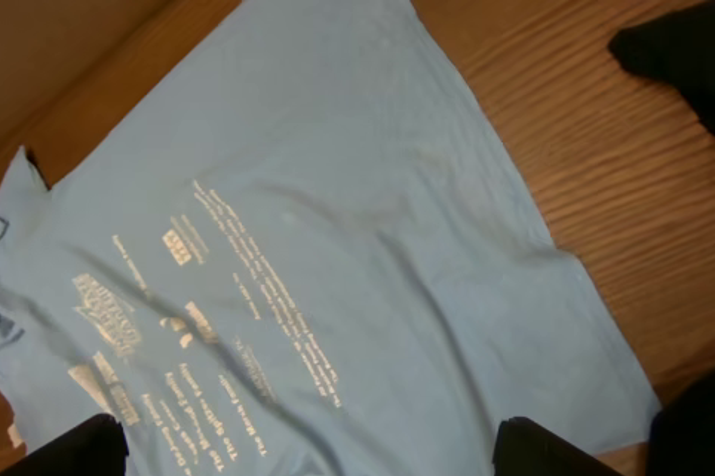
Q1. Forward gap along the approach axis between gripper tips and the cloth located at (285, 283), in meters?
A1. around 0.337 meters

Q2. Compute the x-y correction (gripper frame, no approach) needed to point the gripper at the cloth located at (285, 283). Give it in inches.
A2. 1.0 inches to the left; 5.3 inches down

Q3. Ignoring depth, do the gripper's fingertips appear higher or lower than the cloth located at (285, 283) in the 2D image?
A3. lower

